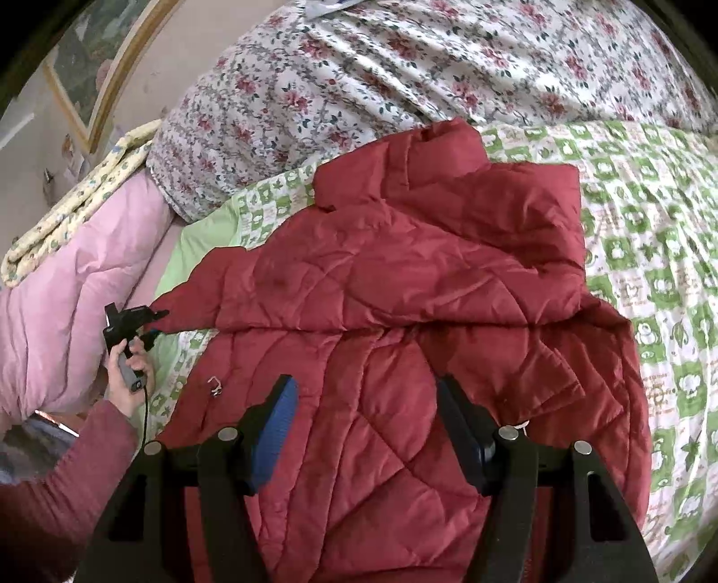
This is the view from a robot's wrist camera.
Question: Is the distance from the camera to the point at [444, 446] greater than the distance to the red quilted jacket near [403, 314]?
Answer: No.

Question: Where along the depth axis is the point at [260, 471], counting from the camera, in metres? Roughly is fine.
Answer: 0.07 m.

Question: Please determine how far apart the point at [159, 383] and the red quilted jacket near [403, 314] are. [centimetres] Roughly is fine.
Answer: 47 cm.

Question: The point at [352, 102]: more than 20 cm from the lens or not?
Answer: Yes.

